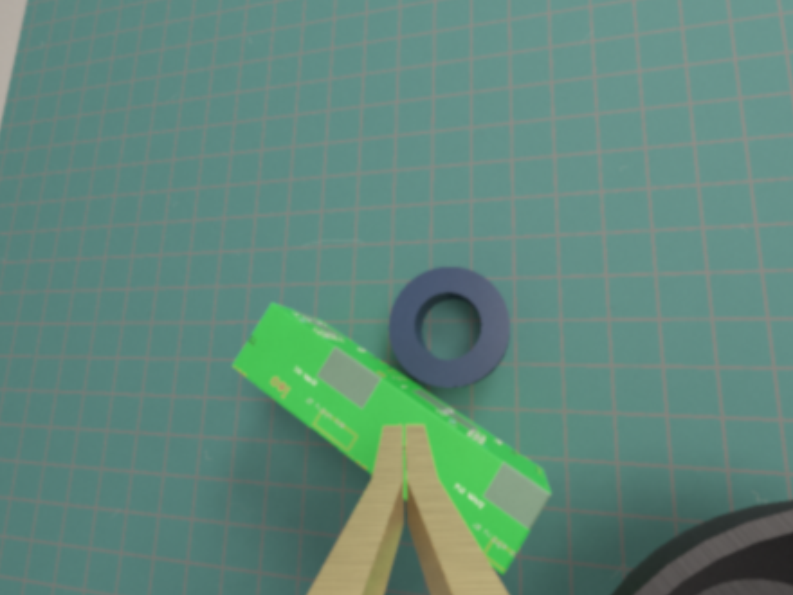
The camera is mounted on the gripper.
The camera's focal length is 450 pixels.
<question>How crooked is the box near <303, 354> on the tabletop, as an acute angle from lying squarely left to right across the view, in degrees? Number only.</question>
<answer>33</answer>
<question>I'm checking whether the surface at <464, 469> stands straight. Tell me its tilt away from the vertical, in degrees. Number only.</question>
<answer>90</answer>
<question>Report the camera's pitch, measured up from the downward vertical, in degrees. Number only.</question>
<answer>18</answer>
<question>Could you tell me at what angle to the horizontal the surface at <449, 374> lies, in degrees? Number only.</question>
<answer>0</answer>
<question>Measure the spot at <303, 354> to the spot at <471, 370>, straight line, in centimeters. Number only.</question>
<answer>8</answer>
